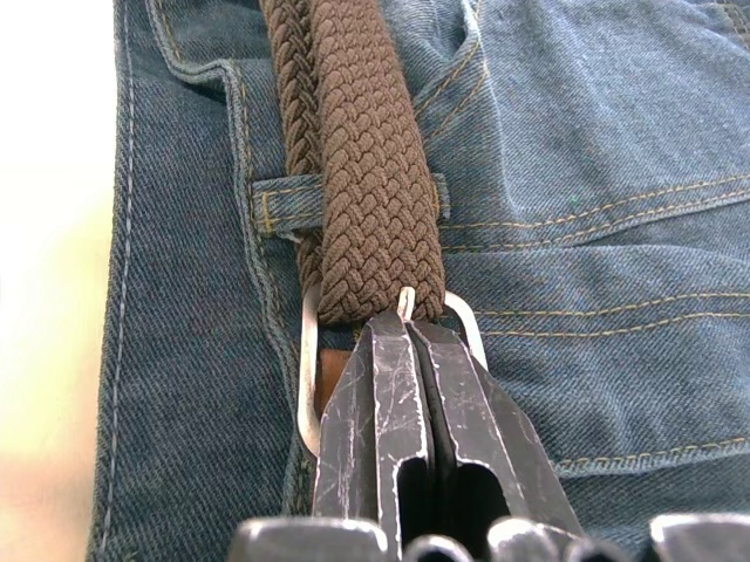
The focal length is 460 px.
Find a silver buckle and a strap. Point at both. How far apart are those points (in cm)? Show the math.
Silver buckle: pixel (308, 424), depth: about 9.4 cm
Strap: pixel (381, 245), depth: about 9.9 cm
Gap across the image: about 4.0 cm
Depth gap = 9.9 - 9.4 = 0.5 cm
Total distance = sqrt(gap across the image^2 + depth gap^2) = sqrt(4.0^2 + 0.5^2) = 4.0 cm
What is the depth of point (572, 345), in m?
0.12
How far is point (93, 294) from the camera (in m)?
0.11
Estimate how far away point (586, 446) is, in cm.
10.3
